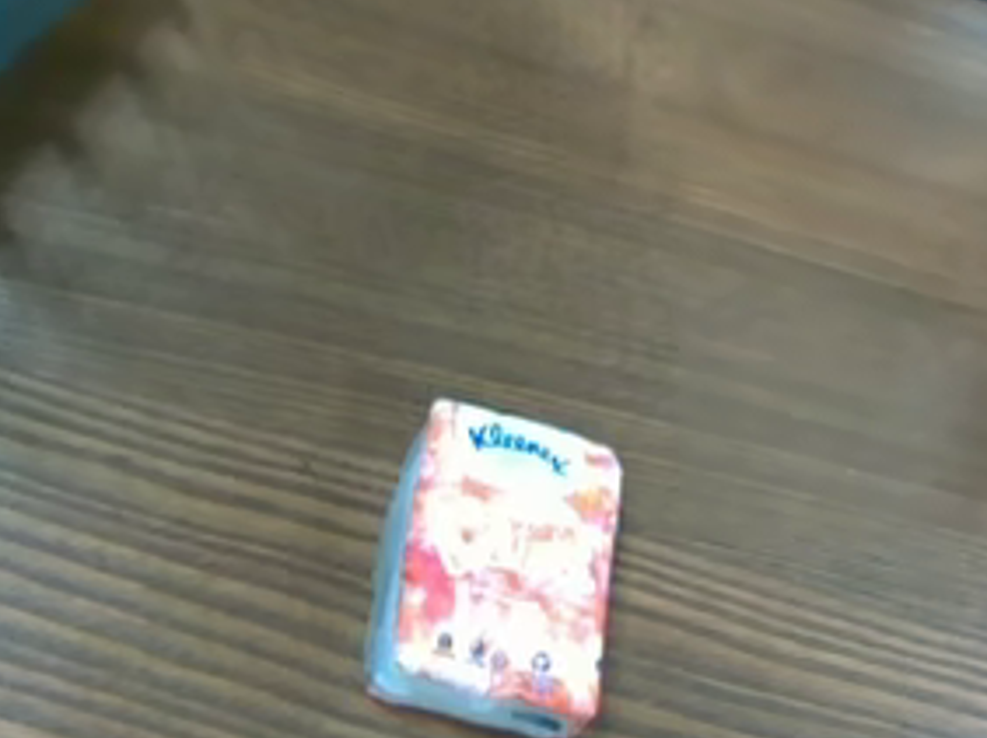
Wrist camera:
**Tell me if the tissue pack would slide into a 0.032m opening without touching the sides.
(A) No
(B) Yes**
A

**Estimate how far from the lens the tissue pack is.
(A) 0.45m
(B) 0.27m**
B

